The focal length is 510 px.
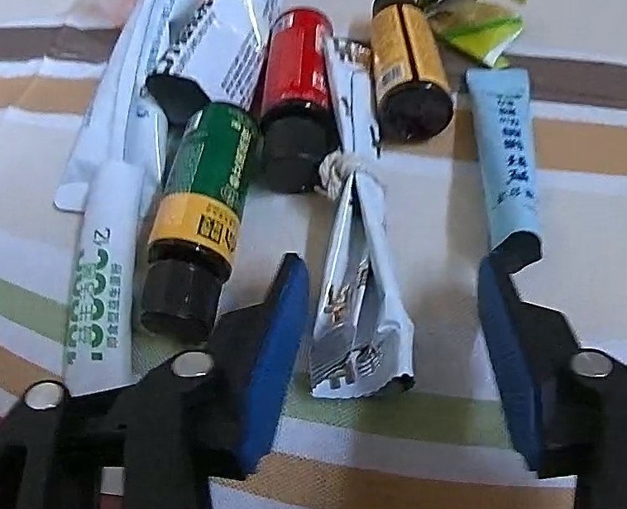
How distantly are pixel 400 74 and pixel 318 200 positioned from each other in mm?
46

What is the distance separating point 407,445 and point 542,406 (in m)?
0.046

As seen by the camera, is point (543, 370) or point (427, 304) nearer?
point (543, 370)

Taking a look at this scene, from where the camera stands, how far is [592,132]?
0.497ft

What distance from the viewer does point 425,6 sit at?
0.577 feet

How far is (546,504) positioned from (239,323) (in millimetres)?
78

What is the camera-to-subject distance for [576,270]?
12.7 cm

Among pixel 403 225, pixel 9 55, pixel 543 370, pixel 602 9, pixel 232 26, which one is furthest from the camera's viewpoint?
pixel 9 55

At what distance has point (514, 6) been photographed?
0.643 ft

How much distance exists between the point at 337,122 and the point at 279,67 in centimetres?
3.0

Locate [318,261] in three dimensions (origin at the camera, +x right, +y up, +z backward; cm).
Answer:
(0.1, -0.2, -14.1)

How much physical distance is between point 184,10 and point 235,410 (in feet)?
0.488

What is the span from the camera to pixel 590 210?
136 mm

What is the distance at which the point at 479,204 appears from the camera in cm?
14.4

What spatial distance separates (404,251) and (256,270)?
4.1 cm

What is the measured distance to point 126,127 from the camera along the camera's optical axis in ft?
0.520

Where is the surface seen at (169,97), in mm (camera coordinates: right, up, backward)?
(-48, 48, -154)

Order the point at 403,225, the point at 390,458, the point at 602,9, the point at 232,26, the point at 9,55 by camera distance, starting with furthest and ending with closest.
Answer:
the point at 9,55, the point at 602,9, the point at 232,26, the point at 403,225, the point at 390,458

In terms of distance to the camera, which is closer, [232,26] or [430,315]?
[430,315]

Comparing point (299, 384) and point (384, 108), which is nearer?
point (299, 384)

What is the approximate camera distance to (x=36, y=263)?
152 millimetres

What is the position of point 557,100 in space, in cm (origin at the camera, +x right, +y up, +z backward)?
(8.7, 5.3, -16.2)

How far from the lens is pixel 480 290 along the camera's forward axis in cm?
11.3
